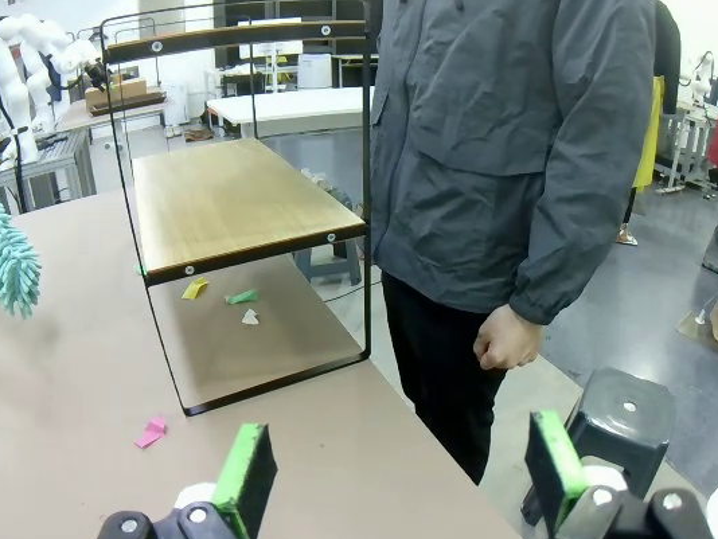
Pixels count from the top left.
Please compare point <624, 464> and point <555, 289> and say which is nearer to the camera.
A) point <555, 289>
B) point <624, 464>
A
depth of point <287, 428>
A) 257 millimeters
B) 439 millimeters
B
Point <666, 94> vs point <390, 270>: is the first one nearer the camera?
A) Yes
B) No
B
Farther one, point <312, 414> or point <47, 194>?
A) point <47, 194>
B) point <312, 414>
A
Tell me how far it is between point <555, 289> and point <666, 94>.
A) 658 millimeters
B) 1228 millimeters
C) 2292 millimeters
C
